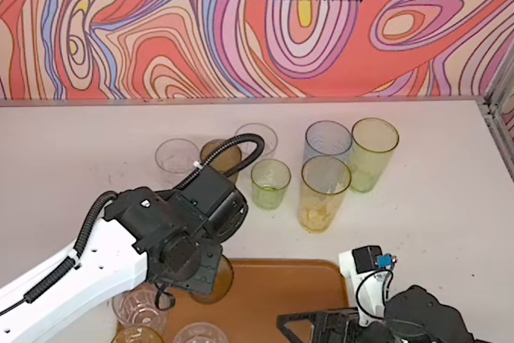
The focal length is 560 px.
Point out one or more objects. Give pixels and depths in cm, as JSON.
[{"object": "yellow tall glass", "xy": [323, 192], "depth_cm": 90.9}, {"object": "bluish clear tall glass", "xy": [325, 136], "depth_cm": 101.7}, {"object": "green tall glass", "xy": [374, 140], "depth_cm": 98.8}]
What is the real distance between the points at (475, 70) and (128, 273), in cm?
101.7
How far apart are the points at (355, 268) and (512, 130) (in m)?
0.769
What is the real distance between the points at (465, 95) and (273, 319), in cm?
84.5
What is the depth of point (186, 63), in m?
1.202
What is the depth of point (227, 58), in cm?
118.9
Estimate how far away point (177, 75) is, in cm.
122.4
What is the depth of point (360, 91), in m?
1.265
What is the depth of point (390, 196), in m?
1.073
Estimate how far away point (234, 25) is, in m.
1.134
